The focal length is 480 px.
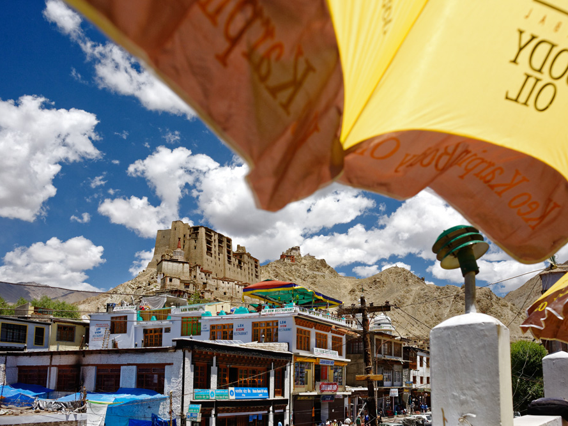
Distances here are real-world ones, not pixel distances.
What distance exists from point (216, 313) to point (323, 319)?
8403mm

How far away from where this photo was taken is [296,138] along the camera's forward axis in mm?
1901

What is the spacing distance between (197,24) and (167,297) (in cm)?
4566

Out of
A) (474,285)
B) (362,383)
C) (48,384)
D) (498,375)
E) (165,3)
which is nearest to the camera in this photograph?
(165,3)

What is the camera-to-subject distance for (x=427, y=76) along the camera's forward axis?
6.91 ft

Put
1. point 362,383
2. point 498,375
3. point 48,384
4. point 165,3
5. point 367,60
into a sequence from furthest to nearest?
point 362,383, point 48,384, point 498,375, point 367,60, point 165,3

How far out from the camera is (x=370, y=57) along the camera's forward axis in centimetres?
201

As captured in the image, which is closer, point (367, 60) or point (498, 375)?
point (367, 60)

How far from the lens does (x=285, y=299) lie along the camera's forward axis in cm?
4125

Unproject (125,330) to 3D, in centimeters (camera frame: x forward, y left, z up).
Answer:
(3921, 1297, -963)

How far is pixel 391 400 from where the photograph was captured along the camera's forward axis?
50390 mm

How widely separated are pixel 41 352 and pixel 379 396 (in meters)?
31.3

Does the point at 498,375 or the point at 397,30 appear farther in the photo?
the point at 498,375

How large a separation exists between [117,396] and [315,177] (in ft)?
86.4

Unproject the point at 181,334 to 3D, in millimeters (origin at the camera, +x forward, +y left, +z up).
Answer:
(37004, 7958, -9400)

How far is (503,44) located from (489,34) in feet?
0.32

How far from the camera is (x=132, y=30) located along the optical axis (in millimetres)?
1482

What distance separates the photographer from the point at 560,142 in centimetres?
268

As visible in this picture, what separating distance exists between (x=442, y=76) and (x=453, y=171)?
119 centimetres

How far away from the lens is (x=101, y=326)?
41.3 metres

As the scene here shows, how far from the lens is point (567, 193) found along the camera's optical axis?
3.23m

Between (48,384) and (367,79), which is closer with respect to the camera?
(367,79)

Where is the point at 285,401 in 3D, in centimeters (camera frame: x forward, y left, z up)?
(3046, -13, -1205)
